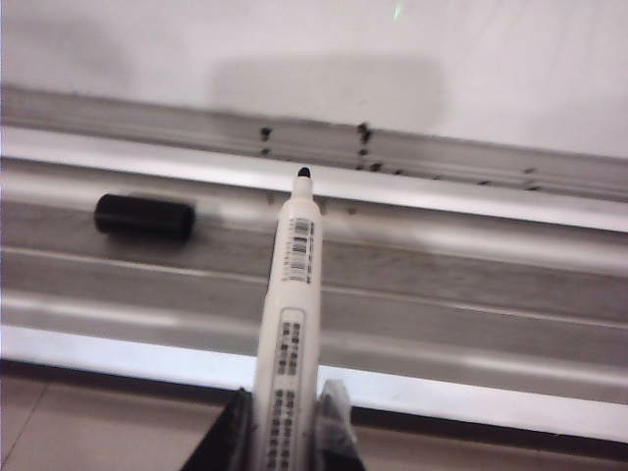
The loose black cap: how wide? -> 15 millimetres.
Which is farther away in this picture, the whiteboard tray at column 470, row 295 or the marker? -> The whiteboard tray.
